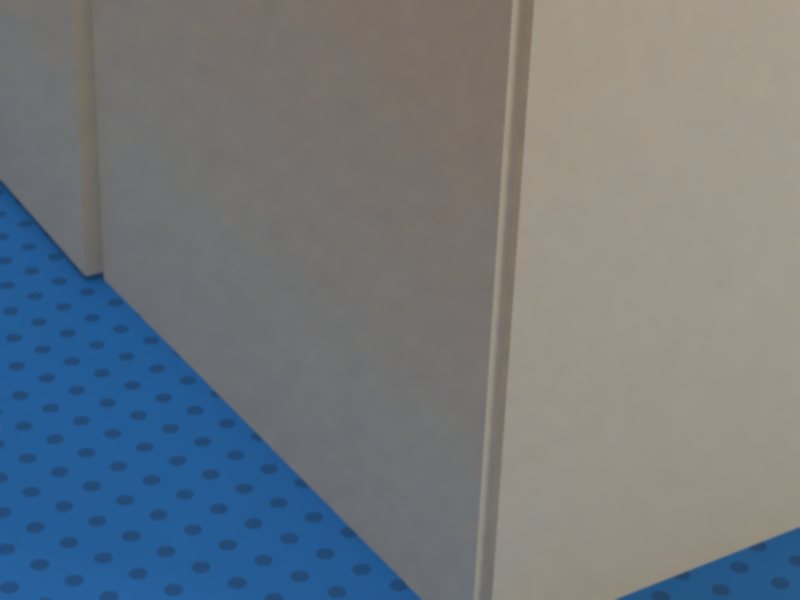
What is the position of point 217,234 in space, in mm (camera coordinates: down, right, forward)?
(-27, -75, 855)

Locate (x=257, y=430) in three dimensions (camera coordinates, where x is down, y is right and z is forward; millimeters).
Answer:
(55, -60, 869)

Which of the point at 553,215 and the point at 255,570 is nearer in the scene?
the point at 553,215

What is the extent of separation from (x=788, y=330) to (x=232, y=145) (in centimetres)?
22.9

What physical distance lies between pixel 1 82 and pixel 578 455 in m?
0.418

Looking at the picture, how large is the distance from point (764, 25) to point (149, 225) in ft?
1.082

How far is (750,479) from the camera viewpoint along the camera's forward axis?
2.605 ft

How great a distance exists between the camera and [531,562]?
0.745 m

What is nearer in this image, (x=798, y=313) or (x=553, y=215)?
(x=553, y=215)

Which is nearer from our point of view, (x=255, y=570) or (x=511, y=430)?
(x=511, y=430)

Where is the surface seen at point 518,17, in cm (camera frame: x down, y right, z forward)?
(-8.6, 3.6, 63.2)

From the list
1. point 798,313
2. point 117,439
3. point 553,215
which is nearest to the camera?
point 553,215

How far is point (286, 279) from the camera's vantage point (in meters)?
0.809

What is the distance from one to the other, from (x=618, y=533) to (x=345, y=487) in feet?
0.368

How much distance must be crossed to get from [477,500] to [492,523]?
0.012 metres

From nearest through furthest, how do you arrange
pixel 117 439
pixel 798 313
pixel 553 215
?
pixel 553 215 → pixel 798 313 → pixel 117 439

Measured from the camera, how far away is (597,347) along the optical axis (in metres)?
0.713

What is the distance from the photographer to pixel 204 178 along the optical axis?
852 millimetres

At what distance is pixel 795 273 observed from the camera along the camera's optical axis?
753 mm

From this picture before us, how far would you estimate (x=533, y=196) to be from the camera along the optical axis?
0.664 m

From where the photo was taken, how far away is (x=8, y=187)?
1048mm

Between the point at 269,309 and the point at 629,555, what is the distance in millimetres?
175

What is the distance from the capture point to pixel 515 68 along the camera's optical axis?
640mm
